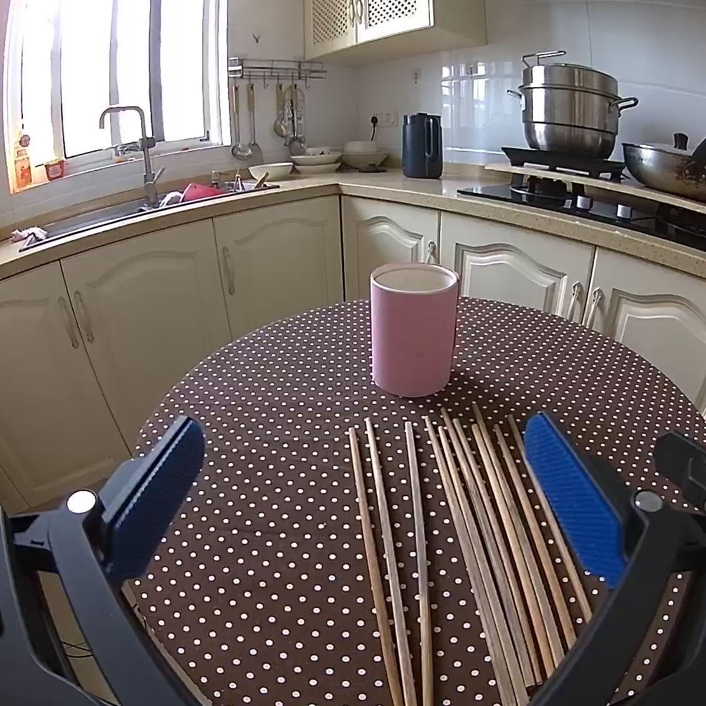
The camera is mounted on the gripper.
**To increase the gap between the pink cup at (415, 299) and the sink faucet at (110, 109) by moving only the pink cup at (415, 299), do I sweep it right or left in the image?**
Right.

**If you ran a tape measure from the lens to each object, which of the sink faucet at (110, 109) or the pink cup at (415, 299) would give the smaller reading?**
The pink cup.

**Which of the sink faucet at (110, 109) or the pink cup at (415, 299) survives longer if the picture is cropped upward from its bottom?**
The sink faucet.

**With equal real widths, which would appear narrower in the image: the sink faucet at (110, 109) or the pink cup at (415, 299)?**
The sink faucet.

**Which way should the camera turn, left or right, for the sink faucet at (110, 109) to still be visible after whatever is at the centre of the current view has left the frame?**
Left.

